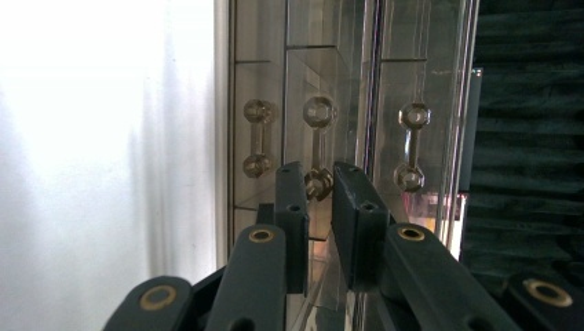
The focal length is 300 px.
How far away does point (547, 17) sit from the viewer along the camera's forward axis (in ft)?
4.92

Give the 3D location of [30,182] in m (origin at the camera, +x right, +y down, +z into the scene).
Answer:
(-0.058, 0.004, 0.067)

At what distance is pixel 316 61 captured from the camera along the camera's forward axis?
0.12 metres

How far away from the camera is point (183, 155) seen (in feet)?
0.39

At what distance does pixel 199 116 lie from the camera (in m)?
0.13

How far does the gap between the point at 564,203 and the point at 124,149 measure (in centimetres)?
217.0

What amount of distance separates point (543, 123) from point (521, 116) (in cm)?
11.3

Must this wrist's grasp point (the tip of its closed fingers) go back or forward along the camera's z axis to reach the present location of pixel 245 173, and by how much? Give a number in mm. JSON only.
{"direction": "forward", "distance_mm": 26}

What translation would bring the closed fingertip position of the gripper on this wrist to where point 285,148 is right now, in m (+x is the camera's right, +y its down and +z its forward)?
(-0.011, -0.014, 0.016)

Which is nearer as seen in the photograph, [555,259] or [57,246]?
[57,246]

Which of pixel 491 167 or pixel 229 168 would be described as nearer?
pixel 229 168

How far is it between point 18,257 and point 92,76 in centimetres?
4.6

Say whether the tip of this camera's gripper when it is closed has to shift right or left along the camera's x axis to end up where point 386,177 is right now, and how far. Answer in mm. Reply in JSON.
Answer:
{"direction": "right", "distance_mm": 26}

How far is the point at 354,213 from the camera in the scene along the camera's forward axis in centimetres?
7.6

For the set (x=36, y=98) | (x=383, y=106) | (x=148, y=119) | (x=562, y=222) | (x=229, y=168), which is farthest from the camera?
(x=562, y=222)

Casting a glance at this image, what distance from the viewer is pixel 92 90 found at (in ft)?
0.26

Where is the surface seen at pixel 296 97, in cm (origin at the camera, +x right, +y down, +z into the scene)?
(0.2, -2.7, 12.0)

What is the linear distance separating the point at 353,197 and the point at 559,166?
206.4 centimetres

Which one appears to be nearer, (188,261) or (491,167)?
(188,261)

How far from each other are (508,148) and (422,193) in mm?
1883

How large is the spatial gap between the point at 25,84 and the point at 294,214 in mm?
66

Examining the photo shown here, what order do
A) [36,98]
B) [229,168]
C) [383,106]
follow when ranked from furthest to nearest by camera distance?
1. [229,168]
2. [383,106]
3. [36,98]

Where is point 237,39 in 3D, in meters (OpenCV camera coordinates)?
(-0.025, -0.059, 0.141)

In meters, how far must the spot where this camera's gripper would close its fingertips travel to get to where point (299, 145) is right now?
0.02

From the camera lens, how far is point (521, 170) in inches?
63.71

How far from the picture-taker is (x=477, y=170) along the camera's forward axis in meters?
1.66

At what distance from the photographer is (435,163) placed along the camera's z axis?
10.7 cm
